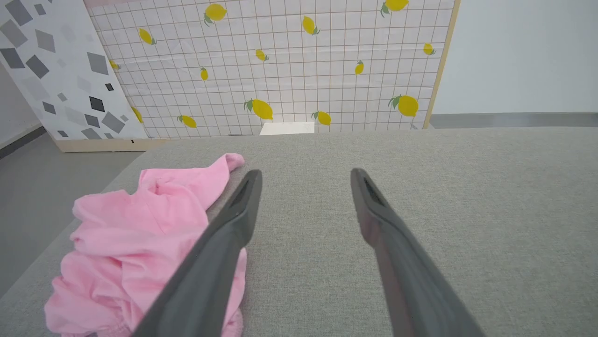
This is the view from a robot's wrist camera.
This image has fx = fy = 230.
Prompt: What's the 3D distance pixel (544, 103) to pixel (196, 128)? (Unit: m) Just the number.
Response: 1.635

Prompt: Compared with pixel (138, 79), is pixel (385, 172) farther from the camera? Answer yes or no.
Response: No

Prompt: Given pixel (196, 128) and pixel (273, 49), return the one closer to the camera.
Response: pixel (273, 49)

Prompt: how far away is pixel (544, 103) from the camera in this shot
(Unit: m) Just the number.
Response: 1.028

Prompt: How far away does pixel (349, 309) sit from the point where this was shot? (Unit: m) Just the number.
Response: 0.196

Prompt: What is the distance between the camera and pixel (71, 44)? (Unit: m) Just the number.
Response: 0.836

